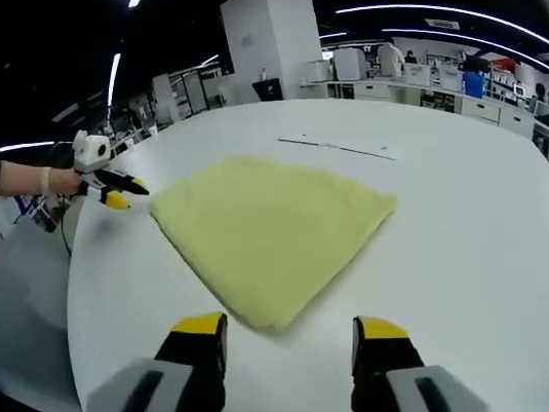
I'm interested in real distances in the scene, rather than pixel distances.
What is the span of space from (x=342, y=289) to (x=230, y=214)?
0.573 ft

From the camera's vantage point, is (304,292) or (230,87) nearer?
(304,292)

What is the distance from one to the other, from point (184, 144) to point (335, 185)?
2.213 feet

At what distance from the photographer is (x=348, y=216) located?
22.5cm

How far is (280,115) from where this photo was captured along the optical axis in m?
0.792

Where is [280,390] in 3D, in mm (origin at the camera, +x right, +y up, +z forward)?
(2, -120, 103)

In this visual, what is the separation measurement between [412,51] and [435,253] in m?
7.600

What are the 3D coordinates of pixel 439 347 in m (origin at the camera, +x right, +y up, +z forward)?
(0.115, -0.099, 0.093)

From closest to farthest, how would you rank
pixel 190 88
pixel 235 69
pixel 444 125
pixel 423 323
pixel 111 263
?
pixel 423 323, pixel 111 263, pixel 444 125, pixel 235 69, pixel 190 88

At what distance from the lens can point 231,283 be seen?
0.615 feet

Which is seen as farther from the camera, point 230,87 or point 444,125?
point 230,87

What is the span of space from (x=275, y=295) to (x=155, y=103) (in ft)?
21.526

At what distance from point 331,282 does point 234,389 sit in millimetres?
117

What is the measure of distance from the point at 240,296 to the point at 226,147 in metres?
0.466

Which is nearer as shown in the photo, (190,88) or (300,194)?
(300,194)

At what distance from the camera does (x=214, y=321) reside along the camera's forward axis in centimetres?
9.2

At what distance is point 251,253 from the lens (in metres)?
0.215

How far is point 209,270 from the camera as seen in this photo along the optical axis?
20.6cm

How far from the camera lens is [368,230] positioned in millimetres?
201

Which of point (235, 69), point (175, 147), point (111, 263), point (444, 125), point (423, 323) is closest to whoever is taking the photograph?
point (423, 323)

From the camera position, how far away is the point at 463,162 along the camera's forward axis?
28.0 cm

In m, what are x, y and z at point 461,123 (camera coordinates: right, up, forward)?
(0.604, 0.281, 0.473)

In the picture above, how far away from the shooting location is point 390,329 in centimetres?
7.7
